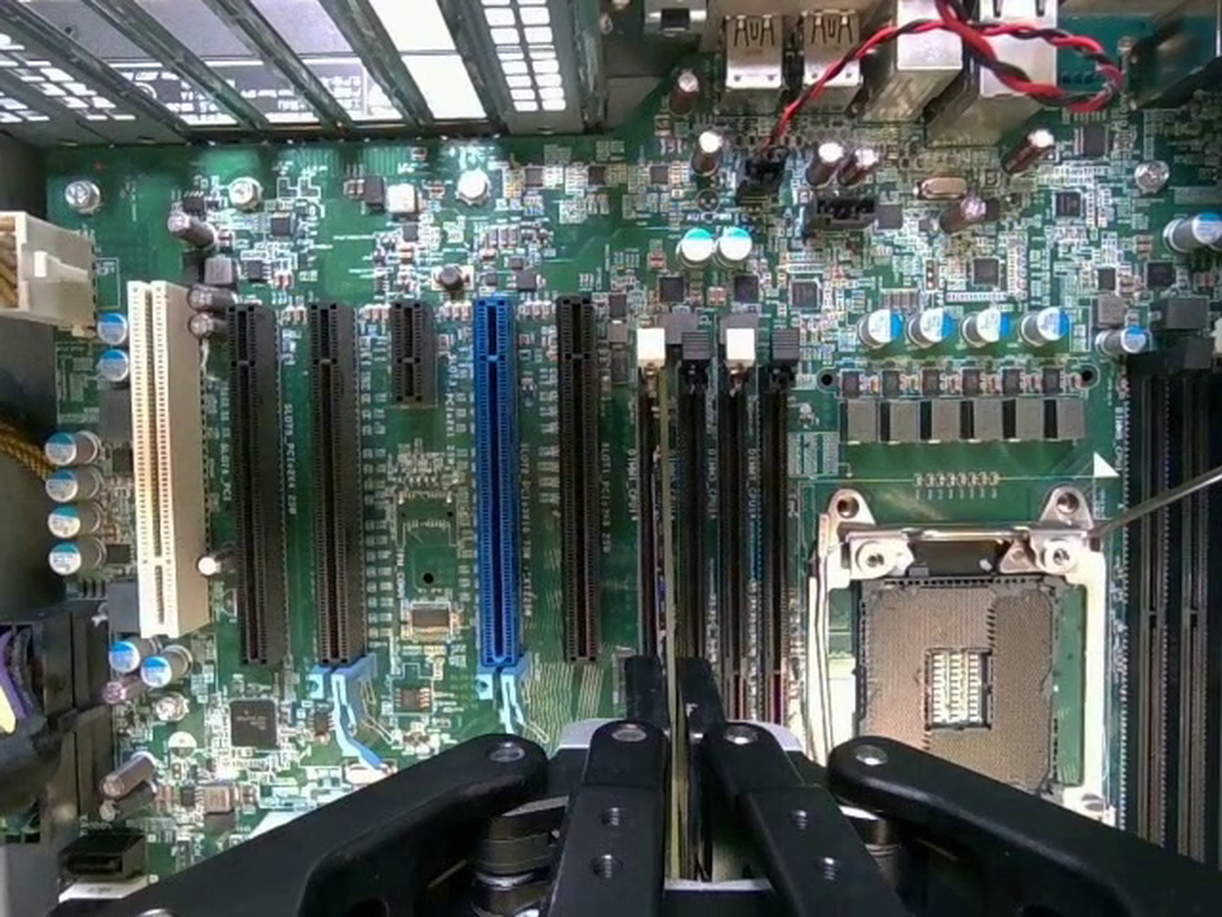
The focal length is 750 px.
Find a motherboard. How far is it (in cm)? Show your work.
Pixel: (464, 425)
Opposite edges: (48, 487), (1131, 426)
Span in pixels = √((1131 - 48)² + (487 - 426)²) = 1085 px
Real span ≈ 27.3 cm
Depth = focal length · real span / span in pixels = 750 · 27.3 / 1085 = 18.9 cm
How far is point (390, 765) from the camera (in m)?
0.20
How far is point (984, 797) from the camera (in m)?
0.09
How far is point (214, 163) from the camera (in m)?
0.19
